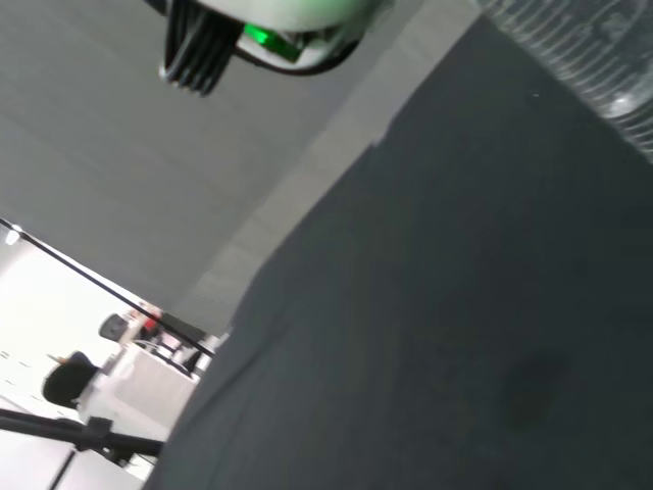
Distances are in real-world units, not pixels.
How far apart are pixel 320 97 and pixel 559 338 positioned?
5.149ft

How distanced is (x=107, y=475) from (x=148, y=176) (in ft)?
3.772

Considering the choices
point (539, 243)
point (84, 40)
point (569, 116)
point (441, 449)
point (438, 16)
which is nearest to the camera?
point (441, 449)

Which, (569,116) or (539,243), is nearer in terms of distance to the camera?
(539,243)

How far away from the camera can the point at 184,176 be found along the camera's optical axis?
1956 mm

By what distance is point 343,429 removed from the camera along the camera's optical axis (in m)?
0.326

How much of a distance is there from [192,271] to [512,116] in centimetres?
194.0

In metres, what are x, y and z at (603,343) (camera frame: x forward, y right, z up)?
(0.199, 0.087, -0.031)

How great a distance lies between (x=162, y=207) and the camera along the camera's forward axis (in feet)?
6.759

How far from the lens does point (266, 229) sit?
2048 millimetres

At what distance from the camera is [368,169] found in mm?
709

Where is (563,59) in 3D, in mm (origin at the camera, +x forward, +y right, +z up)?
(149, 55, 44)

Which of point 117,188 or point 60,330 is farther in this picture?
point 60,330

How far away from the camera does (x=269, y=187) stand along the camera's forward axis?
1.935 m

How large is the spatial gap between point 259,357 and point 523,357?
39.3cm

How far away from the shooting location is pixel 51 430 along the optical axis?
2.465ft

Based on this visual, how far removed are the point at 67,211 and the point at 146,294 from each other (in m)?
0.425

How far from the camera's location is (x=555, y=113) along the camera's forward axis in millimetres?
351

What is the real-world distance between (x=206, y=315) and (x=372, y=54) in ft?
4.056

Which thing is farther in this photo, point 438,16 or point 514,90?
point 438,16

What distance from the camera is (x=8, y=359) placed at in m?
5.984

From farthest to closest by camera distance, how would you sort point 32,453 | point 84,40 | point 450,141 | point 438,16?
1. point 32,453
2. point 84,40
3. point 438,16
4. point 450,141

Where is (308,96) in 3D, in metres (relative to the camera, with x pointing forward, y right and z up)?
(1.723, -0.057, 0.414)
